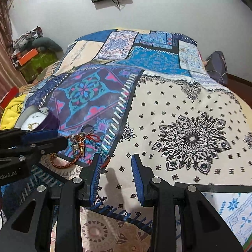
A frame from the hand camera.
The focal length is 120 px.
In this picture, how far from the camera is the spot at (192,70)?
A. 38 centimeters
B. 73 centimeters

A. 38 centimeters

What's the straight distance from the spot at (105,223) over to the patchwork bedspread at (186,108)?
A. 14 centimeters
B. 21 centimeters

B. 21 centimeters

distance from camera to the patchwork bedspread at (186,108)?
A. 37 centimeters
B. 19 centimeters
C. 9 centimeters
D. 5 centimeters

B. 19 centimeters

